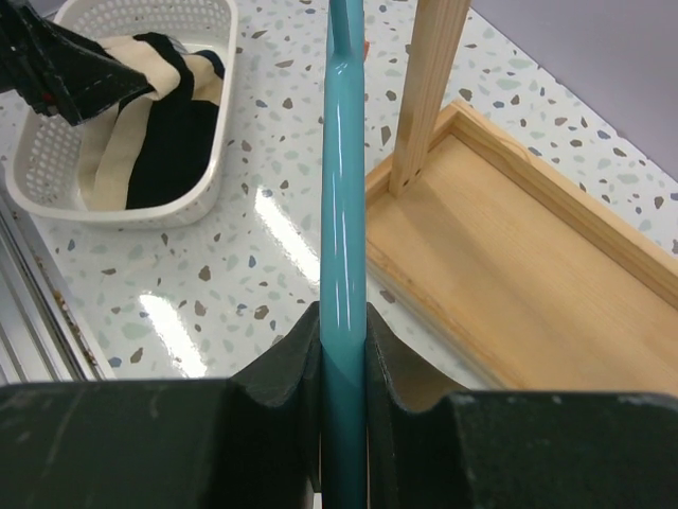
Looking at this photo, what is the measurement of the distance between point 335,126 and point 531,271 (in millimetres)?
445

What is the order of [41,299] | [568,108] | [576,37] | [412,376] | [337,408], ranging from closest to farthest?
[412,376]
[337,408]
[41,299]
[576,37]
[568,108]

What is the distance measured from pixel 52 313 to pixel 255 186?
0.941 ft

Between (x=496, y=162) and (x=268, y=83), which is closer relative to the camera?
(x=496, y=162)

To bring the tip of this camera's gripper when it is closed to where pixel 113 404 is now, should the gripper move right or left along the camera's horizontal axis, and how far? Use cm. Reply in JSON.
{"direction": "left", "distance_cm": 1.7}

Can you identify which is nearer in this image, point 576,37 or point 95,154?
point 95,154

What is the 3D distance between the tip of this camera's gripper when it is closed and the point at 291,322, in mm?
346

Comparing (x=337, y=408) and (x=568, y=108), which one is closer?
(x=337, y=408)

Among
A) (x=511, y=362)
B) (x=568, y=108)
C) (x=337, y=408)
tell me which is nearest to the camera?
(x=337, y=408)

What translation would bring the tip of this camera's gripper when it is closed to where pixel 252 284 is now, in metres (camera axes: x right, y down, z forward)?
(-0.112, 0.011, 0.352)

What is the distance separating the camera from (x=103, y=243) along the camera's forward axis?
20.55 inches

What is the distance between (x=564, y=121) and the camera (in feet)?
1.89

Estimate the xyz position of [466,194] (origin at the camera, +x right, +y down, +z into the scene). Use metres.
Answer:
(0.153, -0.085, 0.533)

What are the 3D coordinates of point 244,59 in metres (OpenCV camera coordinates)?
(-0.155, -0.301, 0.620)

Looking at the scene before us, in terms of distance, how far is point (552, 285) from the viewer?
0.49 metres

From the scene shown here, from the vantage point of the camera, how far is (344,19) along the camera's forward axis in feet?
0.42

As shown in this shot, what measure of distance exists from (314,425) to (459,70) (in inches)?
24.86

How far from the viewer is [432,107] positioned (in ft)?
1.32

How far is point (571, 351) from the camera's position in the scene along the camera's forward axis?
0.47 metres

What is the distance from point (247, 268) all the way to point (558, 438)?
1.629 feet

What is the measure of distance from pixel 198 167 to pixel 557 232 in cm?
45.0

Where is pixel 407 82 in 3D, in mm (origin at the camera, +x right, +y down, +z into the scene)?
(52, -154, 358)

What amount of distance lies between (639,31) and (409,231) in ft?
1.15

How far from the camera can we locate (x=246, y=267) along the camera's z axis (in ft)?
1.67

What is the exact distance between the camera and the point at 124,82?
15.75 inches

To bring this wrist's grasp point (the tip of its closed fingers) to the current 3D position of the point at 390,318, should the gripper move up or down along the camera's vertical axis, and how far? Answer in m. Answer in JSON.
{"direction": "down", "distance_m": 0.049}

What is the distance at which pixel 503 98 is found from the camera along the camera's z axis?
1.937ft
